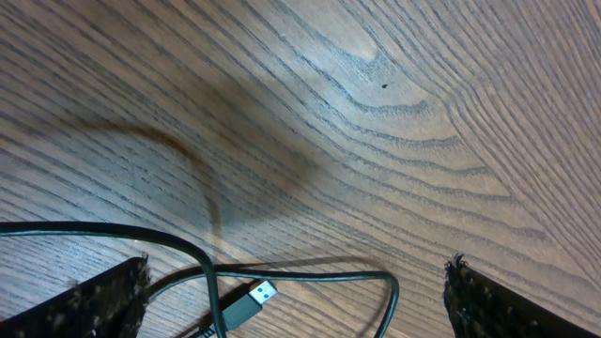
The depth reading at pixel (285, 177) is 0.155 m.
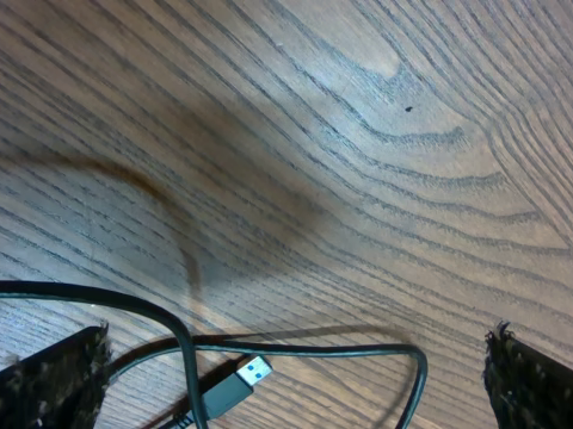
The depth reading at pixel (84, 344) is 0.086 m.
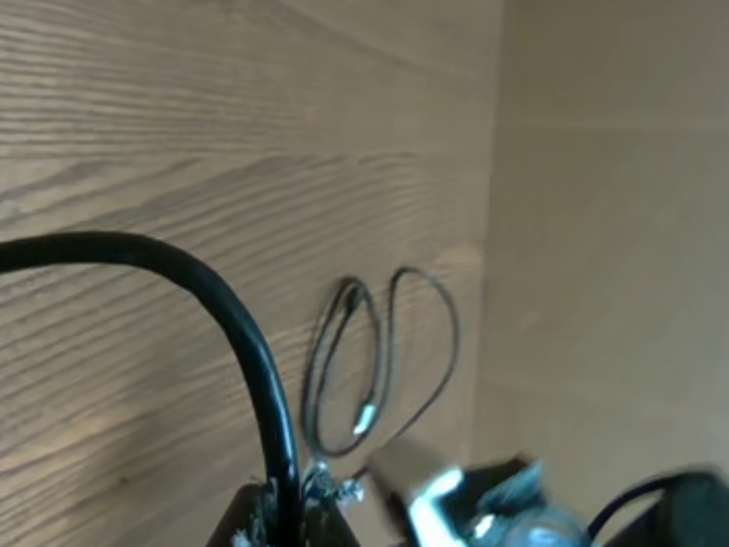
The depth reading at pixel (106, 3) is 0.286 m.
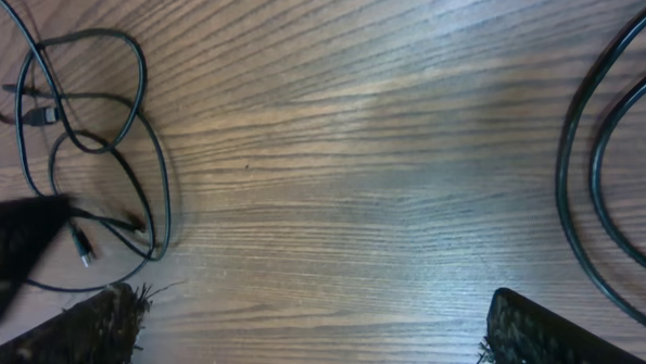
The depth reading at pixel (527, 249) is 0.200 m.
